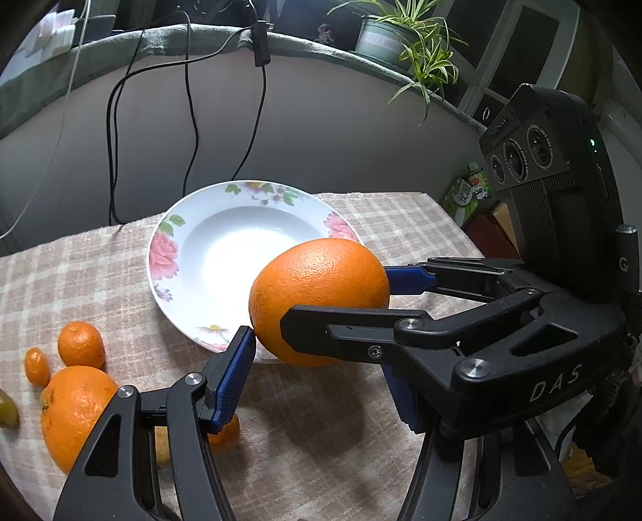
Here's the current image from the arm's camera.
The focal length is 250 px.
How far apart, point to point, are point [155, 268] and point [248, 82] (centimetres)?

About 28.0 cm.

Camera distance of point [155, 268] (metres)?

About 0.142 m.

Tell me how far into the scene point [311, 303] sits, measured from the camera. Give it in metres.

Somewhere near 0.096 m.

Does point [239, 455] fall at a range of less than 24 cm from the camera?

yes

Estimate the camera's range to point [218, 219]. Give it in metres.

Estimated at 0.209 m.

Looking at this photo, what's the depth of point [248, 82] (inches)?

Roughly 10.2 in from the viewpoint.

